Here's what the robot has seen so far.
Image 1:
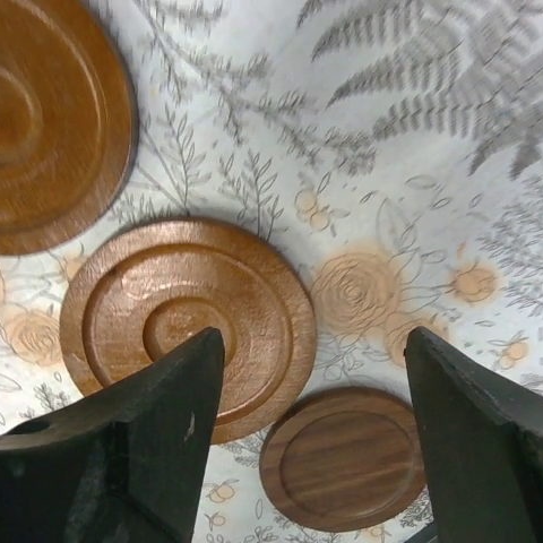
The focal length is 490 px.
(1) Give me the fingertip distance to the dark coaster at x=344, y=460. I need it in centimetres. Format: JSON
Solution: {"answer_cm": 12.5}
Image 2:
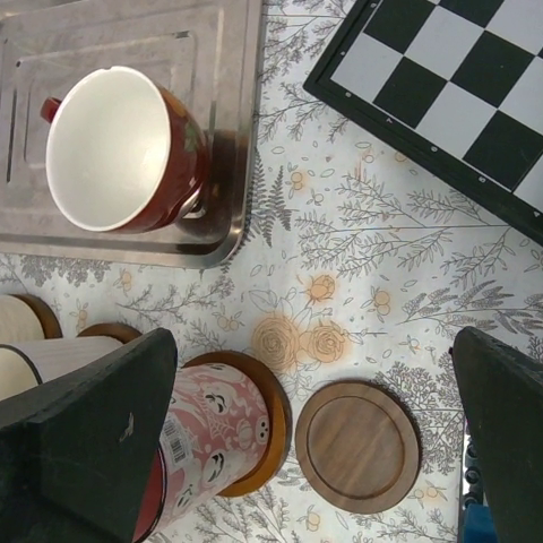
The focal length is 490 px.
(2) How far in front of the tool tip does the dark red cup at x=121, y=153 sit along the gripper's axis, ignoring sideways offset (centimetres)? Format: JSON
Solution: {"answer_cm": 24.0}
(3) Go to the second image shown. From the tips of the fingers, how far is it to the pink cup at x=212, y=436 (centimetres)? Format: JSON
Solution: {"answer_cm": 17.0}
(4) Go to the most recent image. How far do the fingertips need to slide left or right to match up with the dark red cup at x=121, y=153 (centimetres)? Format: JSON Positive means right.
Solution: {"right_cm": -15.4}
